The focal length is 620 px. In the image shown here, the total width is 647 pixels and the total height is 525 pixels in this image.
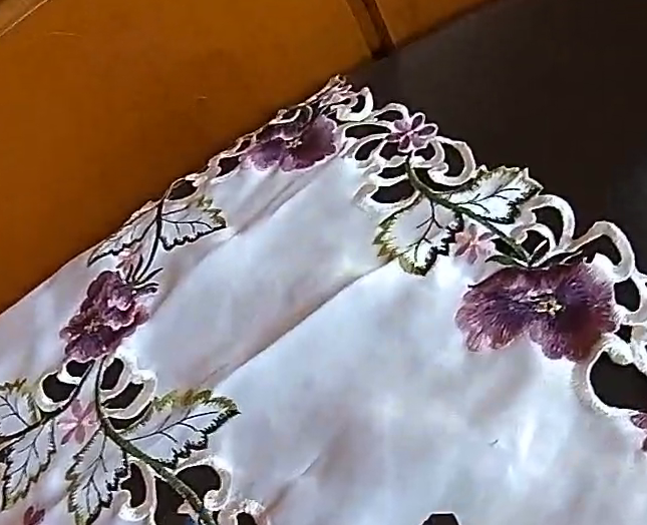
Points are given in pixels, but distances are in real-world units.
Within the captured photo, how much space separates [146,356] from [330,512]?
136 mm

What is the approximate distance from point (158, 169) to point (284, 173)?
0.439 feet

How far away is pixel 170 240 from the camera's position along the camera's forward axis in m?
0.349

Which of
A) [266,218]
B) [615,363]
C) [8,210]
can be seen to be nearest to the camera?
[615,363]

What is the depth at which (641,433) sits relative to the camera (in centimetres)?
18.0

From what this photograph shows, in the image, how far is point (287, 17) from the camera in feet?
1.382

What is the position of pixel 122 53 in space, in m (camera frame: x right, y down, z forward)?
(-0.132, -0.144, 0.384)

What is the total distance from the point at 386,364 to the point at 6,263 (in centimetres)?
31.9

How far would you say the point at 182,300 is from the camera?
0.311m

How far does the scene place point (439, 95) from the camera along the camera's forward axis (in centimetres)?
34.8

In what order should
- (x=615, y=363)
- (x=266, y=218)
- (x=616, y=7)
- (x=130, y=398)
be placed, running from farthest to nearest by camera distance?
(x=616, y=7) → (x=266, y=218) → (x=130, y=398) → (x=615, y=363)

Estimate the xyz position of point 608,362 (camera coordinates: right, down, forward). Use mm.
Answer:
(102, 33, 202)

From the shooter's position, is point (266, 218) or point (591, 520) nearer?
point (591, 520)

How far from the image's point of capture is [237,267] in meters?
0.310

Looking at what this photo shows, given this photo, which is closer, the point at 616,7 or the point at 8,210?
the point at 616,7

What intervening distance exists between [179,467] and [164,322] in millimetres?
86

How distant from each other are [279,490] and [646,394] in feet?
0.455

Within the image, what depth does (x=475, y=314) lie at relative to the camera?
0.237 m

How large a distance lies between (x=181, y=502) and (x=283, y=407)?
0.058 meters

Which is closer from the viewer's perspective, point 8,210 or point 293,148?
point 293,148

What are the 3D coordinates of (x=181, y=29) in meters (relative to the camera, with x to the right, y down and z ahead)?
(-0.094, -0.162, 0.393)

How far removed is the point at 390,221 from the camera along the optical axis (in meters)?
0.291

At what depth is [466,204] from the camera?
0.280 meters
